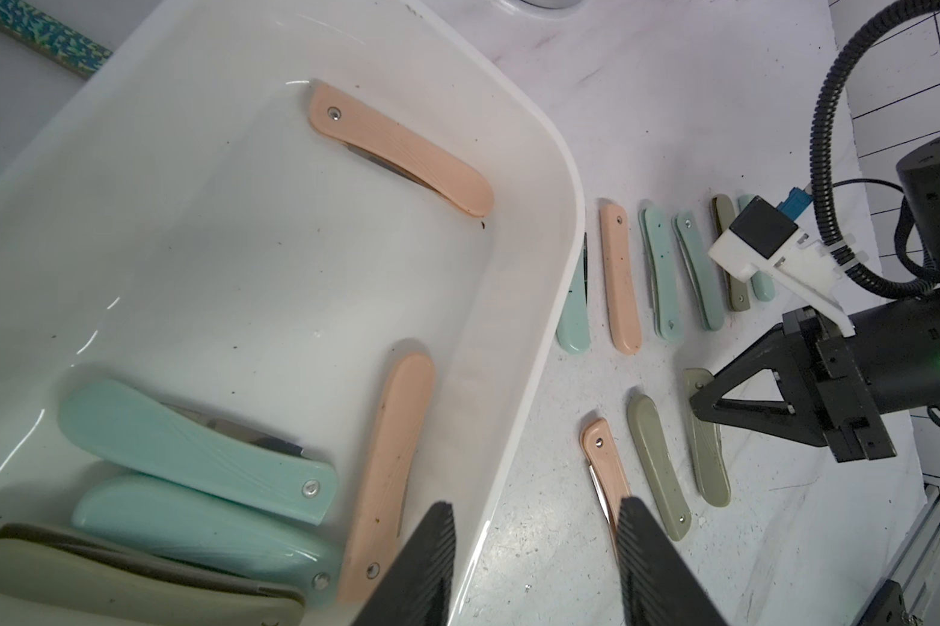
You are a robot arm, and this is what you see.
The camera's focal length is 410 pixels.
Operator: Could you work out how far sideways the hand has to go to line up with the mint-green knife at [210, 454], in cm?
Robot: Left: 11.9 centimetres
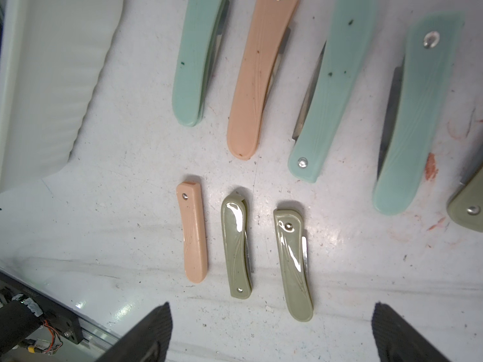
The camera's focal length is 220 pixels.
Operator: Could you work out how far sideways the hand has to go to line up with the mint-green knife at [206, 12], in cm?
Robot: Left: 3.8 centimetres
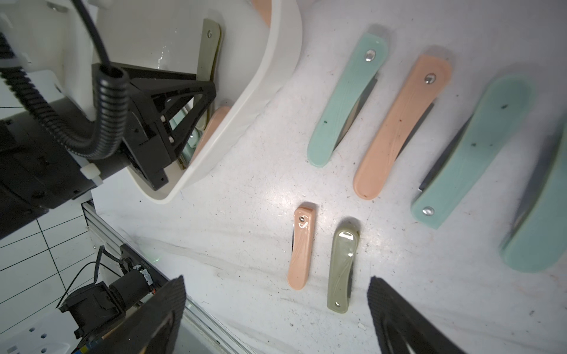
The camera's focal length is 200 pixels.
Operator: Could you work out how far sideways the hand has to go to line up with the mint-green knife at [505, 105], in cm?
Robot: Right: 12.9 centimetres
